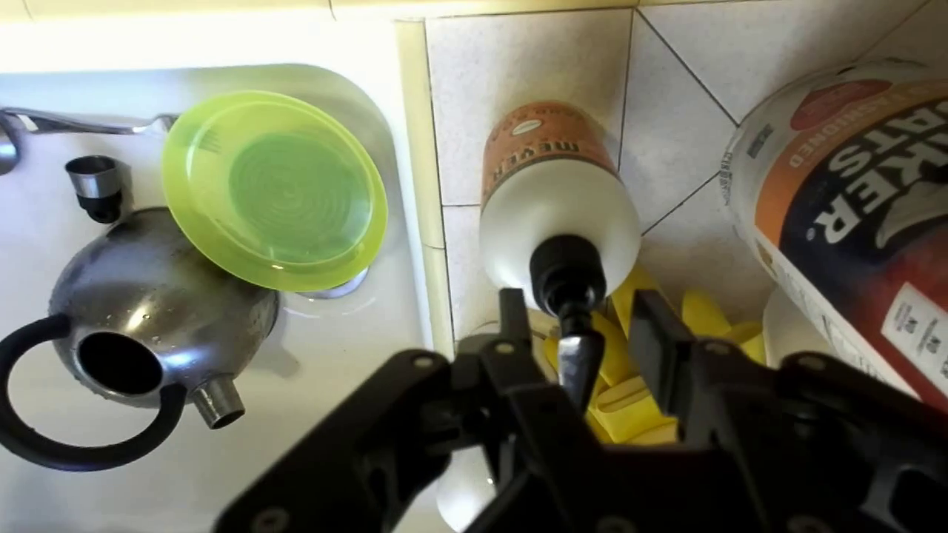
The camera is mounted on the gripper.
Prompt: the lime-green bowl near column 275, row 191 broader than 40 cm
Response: no

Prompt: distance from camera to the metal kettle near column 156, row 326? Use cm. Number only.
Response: 48.1

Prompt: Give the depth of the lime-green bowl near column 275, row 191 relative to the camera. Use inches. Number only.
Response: 18.6

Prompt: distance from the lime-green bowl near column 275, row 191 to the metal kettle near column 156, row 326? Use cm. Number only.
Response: 16.1

